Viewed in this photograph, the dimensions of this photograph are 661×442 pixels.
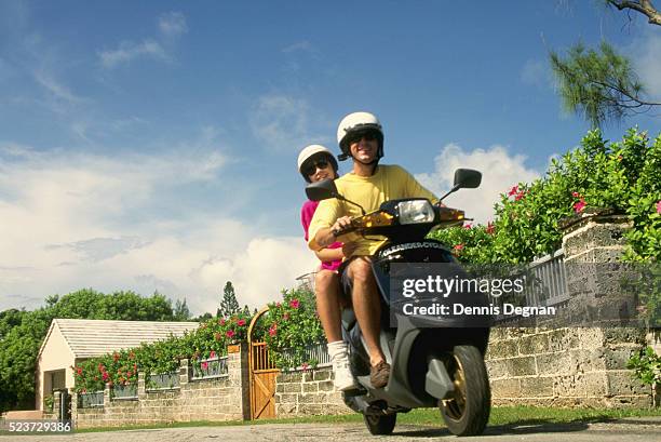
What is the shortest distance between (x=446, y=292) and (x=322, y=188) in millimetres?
908

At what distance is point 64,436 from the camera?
7.29 meters

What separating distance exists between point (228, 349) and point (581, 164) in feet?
34.2

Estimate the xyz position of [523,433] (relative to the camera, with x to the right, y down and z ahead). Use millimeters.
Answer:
(1160, 1280, 4418)

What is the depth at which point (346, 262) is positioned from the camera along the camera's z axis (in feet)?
14.8

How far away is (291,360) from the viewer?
14.6m

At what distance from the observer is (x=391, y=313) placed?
13.7 feet

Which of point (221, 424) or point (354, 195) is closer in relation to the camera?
point (354, 195)

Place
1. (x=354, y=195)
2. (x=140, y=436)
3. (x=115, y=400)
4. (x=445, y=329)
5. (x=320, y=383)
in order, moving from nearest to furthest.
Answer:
(x=445, y=329), (x=354, y=195), (x=140, y=436), (x=320, y=383), (x=115, y=400)

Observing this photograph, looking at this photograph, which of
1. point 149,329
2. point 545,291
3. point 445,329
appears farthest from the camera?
point 149,329

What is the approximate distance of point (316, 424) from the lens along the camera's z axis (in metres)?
8.27

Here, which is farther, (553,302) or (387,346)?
(553,302)

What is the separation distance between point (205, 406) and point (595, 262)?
12.8 meters

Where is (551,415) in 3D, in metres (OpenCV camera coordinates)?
(1.98, 1.74, 6.57)

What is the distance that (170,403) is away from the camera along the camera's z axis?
20312 millimetres

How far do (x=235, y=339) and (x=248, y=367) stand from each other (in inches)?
31.1

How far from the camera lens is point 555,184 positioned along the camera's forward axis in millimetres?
8789

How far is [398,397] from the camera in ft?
13.4

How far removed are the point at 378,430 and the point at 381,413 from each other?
632 mm

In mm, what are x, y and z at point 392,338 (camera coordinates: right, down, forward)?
(360, 682, 4250)

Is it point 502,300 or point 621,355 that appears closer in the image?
point 621,355

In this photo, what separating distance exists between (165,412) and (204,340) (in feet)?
11.0

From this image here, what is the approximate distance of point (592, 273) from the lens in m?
7.41
